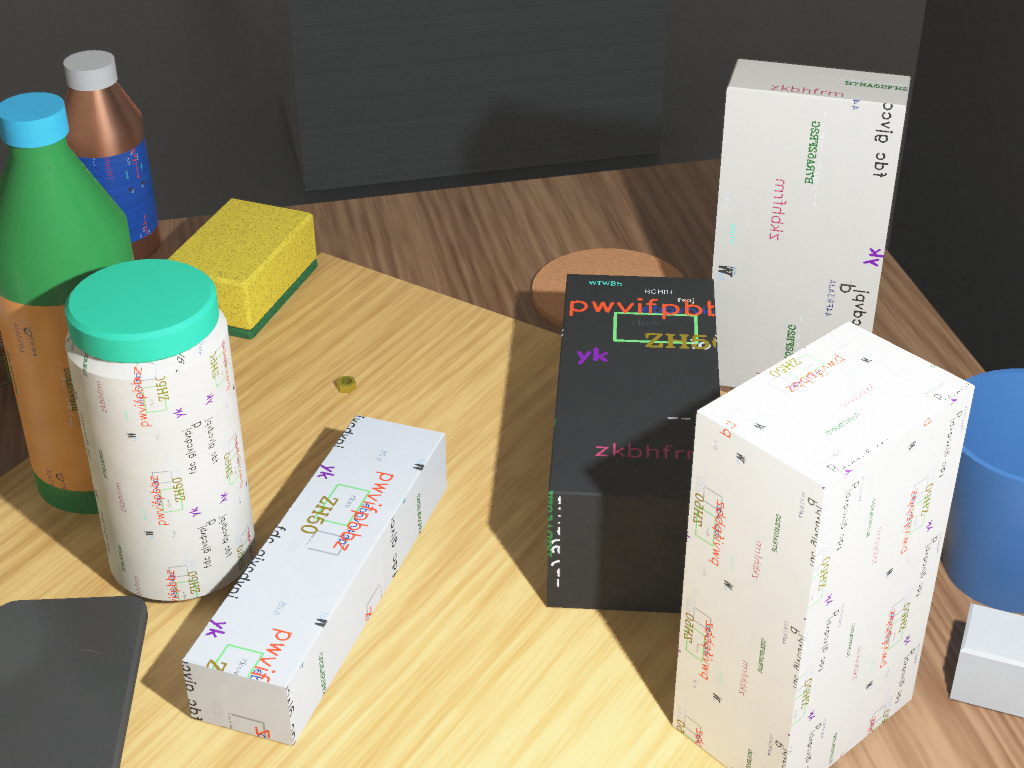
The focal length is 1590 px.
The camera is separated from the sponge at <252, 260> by 0.94 m.
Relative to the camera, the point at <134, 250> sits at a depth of 1.01 m.
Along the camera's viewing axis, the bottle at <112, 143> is 0.96 m out.
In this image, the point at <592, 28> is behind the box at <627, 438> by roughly 1.62 m.
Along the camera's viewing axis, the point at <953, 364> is 0.92 m out.
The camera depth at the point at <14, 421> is 0.88 m.
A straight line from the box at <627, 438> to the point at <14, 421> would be 0.35 m long.
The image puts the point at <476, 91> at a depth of 2.38 m.
